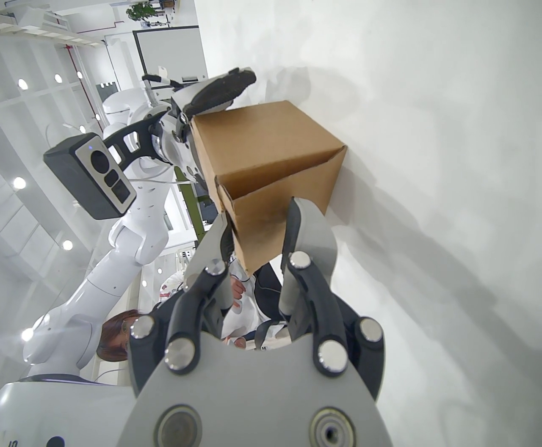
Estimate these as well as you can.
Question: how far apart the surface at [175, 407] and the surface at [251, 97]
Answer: about 276 mm

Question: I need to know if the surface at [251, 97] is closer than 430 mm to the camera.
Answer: yes

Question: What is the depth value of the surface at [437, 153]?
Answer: about 73 mm

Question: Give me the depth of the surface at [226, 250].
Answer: about 108 mm

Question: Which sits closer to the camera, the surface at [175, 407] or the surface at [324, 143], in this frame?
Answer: the surface at [175, 407]

